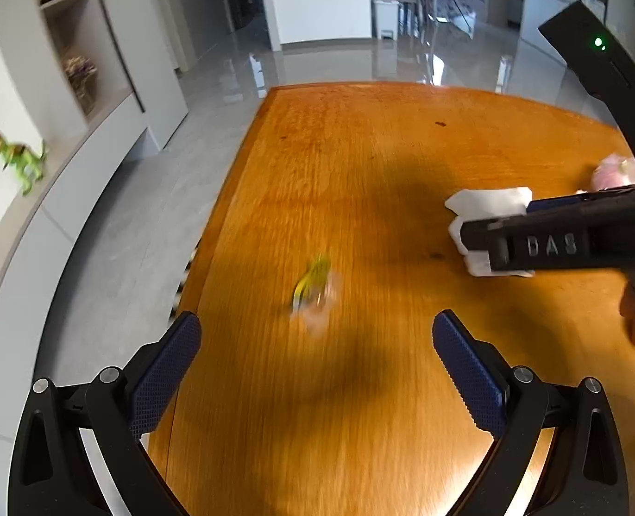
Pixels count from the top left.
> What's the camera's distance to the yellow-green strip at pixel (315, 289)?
18.3 cm
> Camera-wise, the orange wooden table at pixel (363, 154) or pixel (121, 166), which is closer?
The orange wooden table at pixel (363, 154)
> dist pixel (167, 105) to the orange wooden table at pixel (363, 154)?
126.6 cm
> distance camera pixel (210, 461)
12.6 cm
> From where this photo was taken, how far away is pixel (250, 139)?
29.3 cm
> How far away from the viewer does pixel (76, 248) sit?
81.5 cm
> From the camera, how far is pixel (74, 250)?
81.1 cm
